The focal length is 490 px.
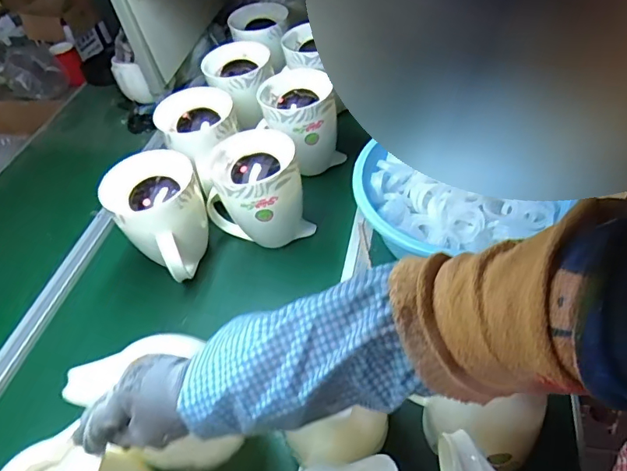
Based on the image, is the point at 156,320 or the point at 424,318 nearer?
the point at 424,318

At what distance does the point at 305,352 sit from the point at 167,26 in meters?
1.103

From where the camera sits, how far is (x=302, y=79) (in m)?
1.031

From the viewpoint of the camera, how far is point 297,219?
927mm

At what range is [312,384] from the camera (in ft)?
1.225

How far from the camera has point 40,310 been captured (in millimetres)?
929

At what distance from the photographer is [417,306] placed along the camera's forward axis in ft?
1.134

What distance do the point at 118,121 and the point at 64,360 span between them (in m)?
0.733

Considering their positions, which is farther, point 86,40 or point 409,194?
point 86,40

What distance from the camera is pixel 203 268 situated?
3.118ft

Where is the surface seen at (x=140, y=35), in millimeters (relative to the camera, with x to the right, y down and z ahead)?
(-404, -470, 1187)

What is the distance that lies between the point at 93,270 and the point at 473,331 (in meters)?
0.684

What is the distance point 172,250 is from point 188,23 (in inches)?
30.10

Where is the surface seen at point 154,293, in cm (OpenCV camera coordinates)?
(-27.2, 10.0, 86.7)

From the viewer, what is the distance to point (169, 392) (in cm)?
44.8

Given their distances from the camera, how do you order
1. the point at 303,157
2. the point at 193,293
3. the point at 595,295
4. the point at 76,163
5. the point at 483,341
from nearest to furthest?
the point at 595,295 < the point at 483,341 < the point at 193,293 < the point at 303,157 < the point at 76,163

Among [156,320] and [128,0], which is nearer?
[156,320]

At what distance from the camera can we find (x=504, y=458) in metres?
0.557

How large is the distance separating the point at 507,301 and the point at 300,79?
0.832 m

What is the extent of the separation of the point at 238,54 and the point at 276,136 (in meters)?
0.356

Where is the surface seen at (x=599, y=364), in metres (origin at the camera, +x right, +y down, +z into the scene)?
(0.161, 0.073, 0.261)

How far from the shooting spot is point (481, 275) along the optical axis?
32.6 centimetres

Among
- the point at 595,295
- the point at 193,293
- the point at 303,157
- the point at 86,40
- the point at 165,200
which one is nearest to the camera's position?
the point at 595,295
